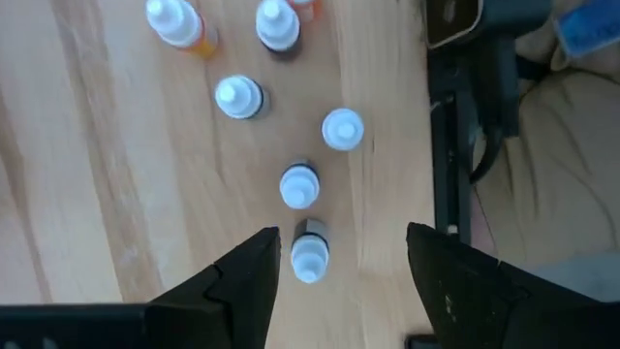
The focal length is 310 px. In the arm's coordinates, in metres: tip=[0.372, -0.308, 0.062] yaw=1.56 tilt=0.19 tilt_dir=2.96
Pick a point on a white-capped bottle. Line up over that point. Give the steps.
White-capped bottle: pixel (278, 25)
Spot straight below the gripper: (327, 194)
Gap right in the image ≈ -0.023 m
Gap up in the image ≈ 0.074 m
Image right, in the arm's axes = (cos(yaw), sin(yaw)) = (cos(1.56), sin(1.56)) = (0.011, 1.000)
Image up, in the arm's axes = (-sin(yaw), cos(yaw)) = (-1.000, 0.011)
Move = gap right * image right + gap up * image up = -0.023 * (0.011, 1.000) + 0.074 * (-1.000, 0.011) = (-0.074, -0.022) m
New position = tip + move = (0.372, -0.308) + (-0.074, -0.022) = (0.298, -0.330) m
Length of the move = sqrt((-0.074)^2 + (-0.022)^2) = 0.077 m
Already lined up (within 0.02 m)? 0.077 >= 0.02, so no
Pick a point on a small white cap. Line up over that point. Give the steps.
Small white cap: pixel (343, 124)
Spot straight below the gripper: (327, 194)
Gap right in the image ≈ 0.002 m
Gap up in the image ≈ 0.037 m
Image right, in the arm's axes = (cos(yaw), sin(yaw)) = (cos(1.56), sin(1.56)) = (0.011, 1.000)
Image up, in the arm's axes = (-sin(yaw), cos(yaw)) = (-1.000, 0.011)
Move = gap right * image right + gap up * image up = 0.002 * (0.011, 1.000) + 0.037 * (-1.000, 0.011) = (-0.037, 0.002) m
New position = tip + move = (0.372, -0.308) + (-0.037, 0.002) = (0.335, -0.306) m
Length of the move = sqrt((-0.037)^2 + 0.002^2) = 0.037 m
Already lined up (within 0.02 m)? 0.037 >= 0.02, so no
